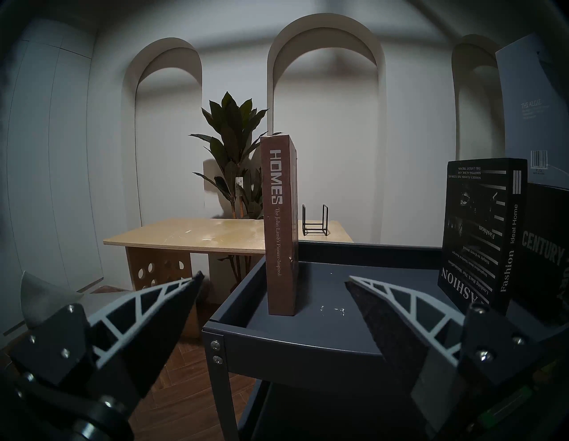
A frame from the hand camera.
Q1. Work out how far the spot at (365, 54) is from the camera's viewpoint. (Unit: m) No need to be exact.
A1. About 1.43 m from the camera.

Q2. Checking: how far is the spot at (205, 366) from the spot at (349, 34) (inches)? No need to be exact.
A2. Roughly 96 in in a straight line.

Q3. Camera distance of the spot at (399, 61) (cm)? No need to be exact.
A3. The depth is 125 cm.

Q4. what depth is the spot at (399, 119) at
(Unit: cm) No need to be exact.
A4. About 132 cm from the camera.

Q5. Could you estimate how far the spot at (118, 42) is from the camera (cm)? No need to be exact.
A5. Roughly 147 cm from the viewpoint.

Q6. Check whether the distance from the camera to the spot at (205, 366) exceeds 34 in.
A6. yes

